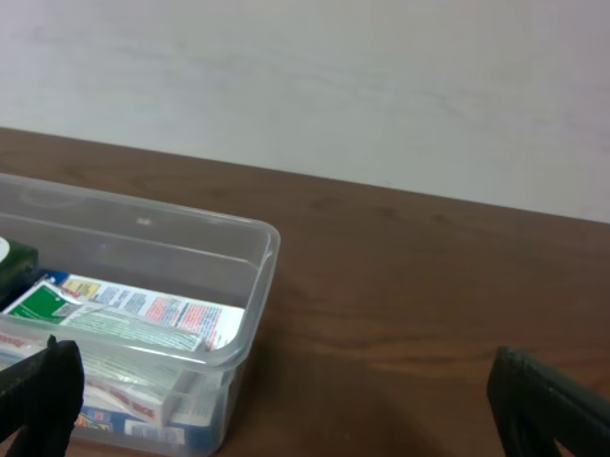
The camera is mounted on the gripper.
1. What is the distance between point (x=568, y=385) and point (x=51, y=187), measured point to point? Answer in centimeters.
32 cm
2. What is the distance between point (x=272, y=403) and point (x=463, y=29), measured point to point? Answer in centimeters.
46 cm
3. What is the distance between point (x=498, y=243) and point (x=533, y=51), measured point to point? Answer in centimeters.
23 cm
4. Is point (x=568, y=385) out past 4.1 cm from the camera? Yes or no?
yes
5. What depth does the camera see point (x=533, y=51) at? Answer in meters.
0.50 m
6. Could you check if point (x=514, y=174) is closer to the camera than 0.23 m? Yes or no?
no
